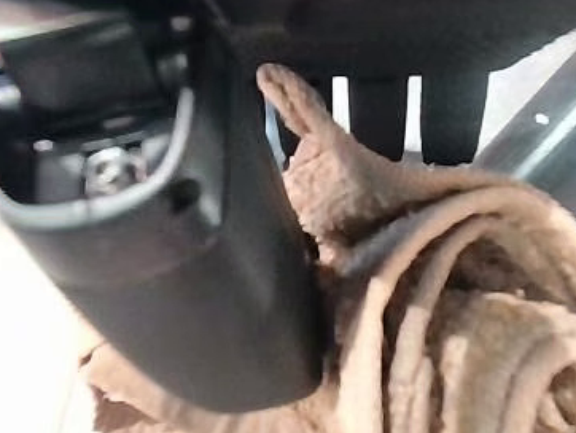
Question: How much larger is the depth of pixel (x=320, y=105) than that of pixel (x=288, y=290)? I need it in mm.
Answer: 22

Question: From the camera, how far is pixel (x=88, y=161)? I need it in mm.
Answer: 54

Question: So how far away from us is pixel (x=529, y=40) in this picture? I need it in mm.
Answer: 61

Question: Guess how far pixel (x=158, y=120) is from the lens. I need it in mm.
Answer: 54

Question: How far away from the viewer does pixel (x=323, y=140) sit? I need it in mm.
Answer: 85

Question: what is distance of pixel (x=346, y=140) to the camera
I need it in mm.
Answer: 83

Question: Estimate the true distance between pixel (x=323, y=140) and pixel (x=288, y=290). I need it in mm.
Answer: 31

